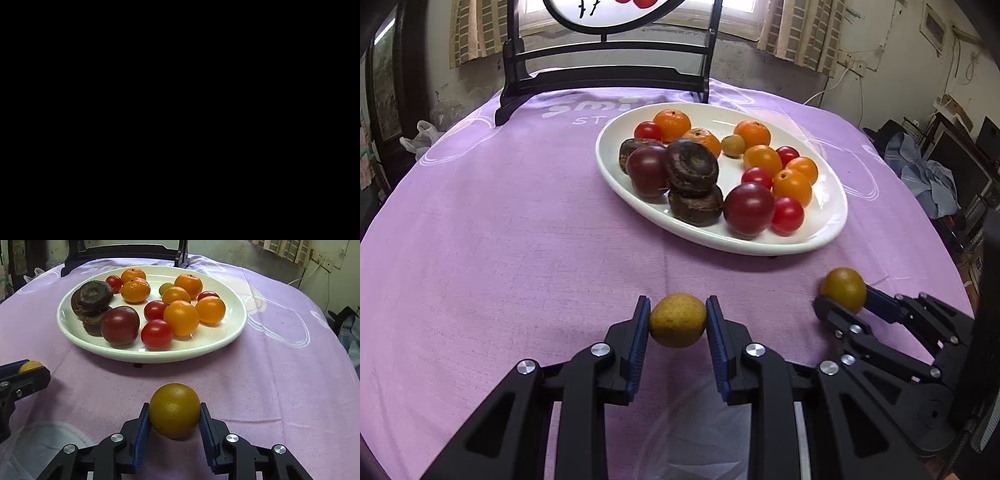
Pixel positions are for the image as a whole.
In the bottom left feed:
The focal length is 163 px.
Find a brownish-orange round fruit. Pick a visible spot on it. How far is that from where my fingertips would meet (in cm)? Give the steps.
Where the fingertips would meet: pixel (176, 410), depth ≈ 12.9 cm
Brownish-orange round fruit: pixel (174, 410), depth ≈ 9.9 cm
Forward = object depth - fingertip depth = 9.9 - 12.9 = -3.0 cm
Right of the fingertips ≈ -0.2 cm
Down from the fingertips ≈ -0.9 cm
Straight-line distance = √(forward² + right² + down²) = √((-3.0)² + (-0.2)² + (-0.9)²) = 3.1 cm
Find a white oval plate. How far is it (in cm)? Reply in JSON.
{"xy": [232, 334], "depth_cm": 14.7}
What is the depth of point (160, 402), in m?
0.10
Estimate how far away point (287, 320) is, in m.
0.24
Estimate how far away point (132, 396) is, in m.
0.14
